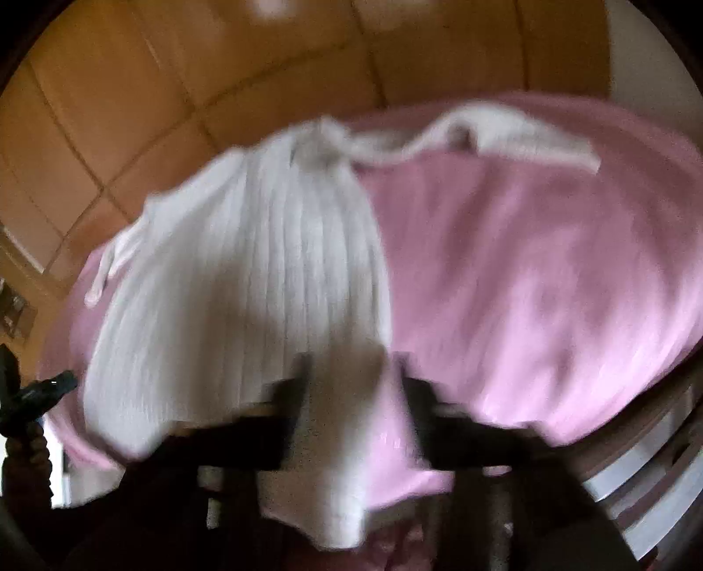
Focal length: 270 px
Pixel (332, 148) and pixel (557, 419): which is further from the camera? Reply in plain English. -> It's pixel (332, 148).
What's the camera depth reading for pixel (461, 174)? Reply in plain English. -> I'd say 249 mm.
In terms of distance to the camera, which is greater: pixel (552, 293) or pixel (335, 157)? Reply in plain English. -> Pixel (335, 157), it's more distant.
Based on this photo, what's the distance between pixel (461, 174) and pixel (552, 293)? Reply in plain English. -> Roughly 154 mm.
Tell me if pixel (482, 166) is nearer to the camera than 100 mm. -> no
